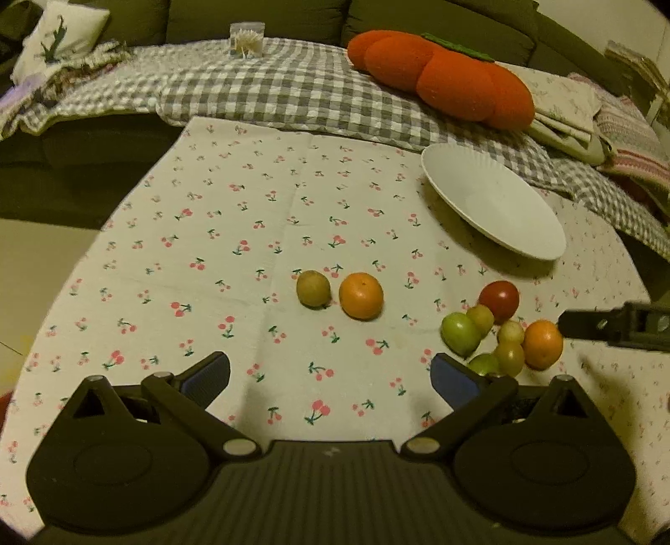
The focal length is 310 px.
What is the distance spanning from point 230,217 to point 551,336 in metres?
0.318

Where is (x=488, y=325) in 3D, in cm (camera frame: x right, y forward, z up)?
(13.2, 23.7, -3.7)

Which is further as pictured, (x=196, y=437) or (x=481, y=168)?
(x=481, y=168)

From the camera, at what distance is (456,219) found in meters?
0.346

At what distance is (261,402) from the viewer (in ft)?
0.626

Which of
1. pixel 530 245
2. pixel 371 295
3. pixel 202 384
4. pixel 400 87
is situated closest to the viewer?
pixel 202 384

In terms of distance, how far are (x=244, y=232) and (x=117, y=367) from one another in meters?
0.165

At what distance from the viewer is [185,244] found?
0.859 feet

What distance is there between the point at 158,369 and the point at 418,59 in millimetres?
512

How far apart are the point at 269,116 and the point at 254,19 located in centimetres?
60.7

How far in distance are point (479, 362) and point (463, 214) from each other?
0.143m

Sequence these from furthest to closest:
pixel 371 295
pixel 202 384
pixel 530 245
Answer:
pixel 530 245, pixel 371 295, pixel 202 384

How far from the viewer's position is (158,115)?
39.6 centimetres

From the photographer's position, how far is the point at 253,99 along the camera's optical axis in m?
0.396

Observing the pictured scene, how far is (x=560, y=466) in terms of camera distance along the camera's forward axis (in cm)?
4.3

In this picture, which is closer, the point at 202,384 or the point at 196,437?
the point at 196,437

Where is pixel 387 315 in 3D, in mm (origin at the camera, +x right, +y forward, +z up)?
(46, 251, -28)

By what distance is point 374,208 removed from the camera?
33.7 centimetres

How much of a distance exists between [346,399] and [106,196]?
653 mm

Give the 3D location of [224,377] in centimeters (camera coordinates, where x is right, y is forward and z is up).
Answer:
(-4.8, 13.1, -4.3)

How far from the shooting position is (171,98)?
1.256 ft

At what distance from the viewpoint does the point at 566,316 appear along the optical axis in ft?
0.517

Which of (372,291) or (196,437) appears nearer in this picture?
(196,437)
